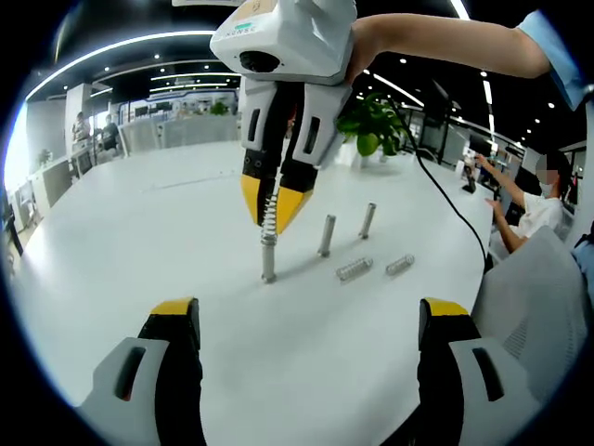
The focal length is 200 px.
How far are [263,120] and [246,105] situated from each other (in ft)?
0.06

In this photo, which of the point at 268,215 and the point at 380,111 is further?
the point at 380,111

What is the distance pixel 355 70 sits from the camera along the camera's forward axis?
0.344ft

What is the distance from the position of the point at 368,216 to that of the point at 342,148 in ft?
1.62

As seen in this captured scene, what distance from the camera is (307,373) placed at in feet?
0.40

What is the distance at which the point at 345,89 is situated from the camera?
0.10 m

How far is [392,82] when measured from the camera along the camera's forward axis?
4.10 m

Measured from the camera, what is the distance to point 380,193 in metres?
0.51

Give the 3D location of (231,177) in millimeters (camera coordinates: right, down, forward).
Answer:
(-190, -101, 480)

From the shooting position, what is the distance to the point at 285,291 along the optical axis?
201 millimetres

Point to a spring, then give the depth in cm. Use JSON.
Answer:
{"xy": [268, 217], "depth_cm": 17.3}

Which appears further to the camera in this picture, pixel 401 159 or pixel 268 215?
pixel 401 159

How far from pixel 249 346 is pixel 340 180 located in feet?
1.59

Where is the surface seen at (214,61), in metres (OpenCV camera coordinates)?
(-2.458, -4.225, 3.693)

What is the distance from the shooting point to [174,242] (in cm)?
23.9

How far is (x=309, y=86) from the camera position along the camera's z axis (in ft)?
0.36

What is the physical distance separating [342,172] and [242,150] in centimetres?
44.6

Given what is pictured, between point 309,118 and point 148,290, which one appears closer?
point 309,118
